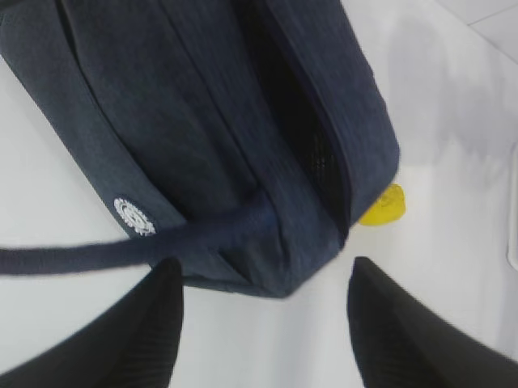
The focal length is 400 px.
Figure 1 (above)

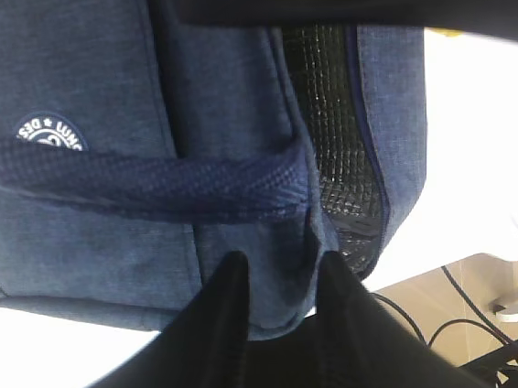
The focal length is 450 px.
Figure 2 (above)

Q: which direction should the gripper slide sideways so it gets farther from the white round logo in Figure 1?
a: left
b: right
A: b
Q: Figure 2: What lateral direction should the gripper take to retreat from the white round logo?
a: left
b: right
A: b
